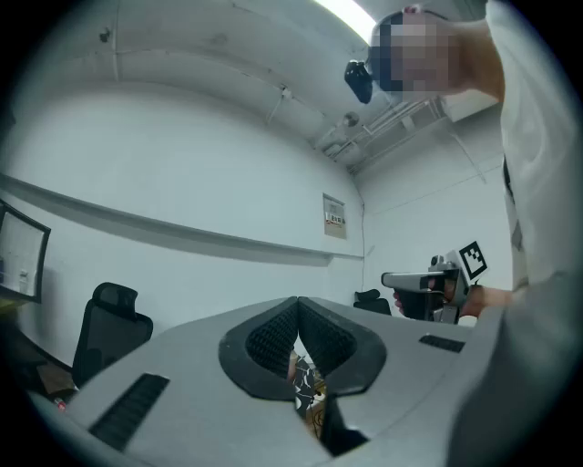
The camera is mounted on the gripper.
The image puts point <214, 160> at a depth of 1.0 m.
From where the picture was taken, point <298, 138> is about 1.7 m away.
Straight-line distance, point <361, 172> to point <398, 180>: 0.8 m.
